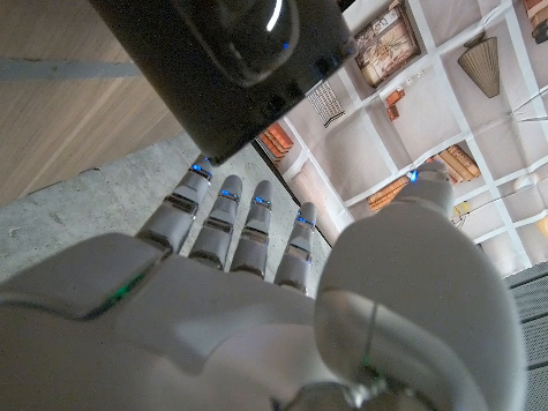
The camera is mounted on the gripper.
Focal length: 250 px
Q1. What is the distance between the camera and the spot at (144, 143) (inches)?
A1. About 20.6 in

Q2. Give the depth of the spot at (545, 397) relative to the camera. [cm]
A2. About 93.6 cm

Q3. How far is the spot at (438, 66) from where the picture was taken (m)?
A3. About 0.575 m

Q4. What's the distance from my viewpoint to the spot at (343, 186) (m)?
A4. About 0.746 m

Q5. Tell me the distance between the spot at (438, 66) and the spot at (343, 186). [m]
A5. About 0.352 m

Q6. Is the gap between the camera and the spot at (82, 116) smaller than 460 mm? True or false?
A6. True

